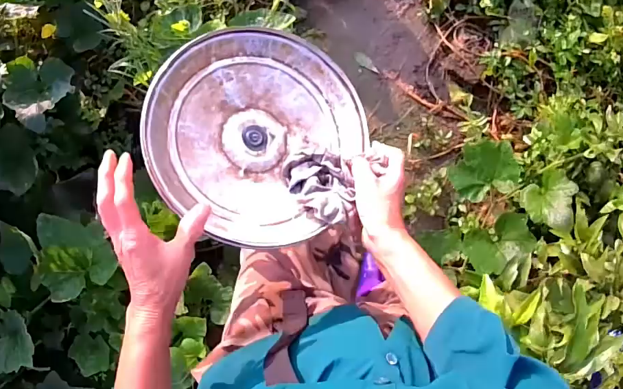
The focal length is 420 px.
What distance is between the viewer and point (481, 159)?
101.0cm

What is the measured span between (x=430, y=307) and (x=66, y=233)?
0.94 metres

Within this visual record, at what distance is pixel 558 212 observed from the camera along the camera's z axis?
836 mm

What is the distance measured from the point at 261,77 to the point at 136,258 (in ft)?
0.88

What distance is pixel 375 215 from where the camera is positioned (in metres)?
0.44

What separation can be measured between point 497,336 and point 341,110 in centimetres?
32.2

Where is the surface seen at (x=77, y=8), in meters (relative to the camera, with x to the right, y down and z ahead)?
(-0.758, -0.583, 1.117)

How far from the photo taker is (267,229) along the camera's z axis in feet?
1.50

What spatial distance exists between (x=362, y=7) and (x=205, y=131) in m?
1.03

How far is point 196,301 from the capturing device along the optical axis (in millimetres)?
1123

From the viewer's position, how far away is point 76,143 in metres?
1.20

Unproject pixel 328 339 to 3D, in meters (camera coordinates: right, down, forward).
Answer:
(0.019, 0.152, 0.424)

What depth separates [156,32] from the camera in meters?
1.02

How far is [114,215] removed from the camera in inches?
13.66

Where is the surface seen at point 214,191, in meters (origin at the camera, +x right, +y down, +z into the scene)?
(-0.106, -0.002, 0.454)

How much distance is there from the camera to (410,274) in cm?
40.9
